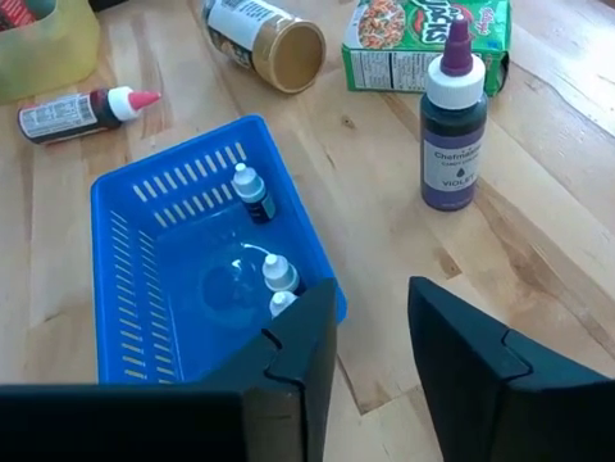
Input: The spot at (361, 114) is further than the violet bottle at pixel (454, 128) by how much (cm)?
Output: 12.4
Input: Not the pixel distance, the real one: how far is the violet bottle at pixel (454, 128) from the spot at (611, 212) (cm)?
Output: 11.9
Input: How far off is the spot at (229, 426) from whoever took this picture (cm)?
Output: 3.7
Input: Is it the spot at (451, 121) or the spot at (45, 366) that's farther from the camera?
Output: spot at (45, 366)
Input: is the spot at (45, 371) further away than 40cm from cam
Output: no
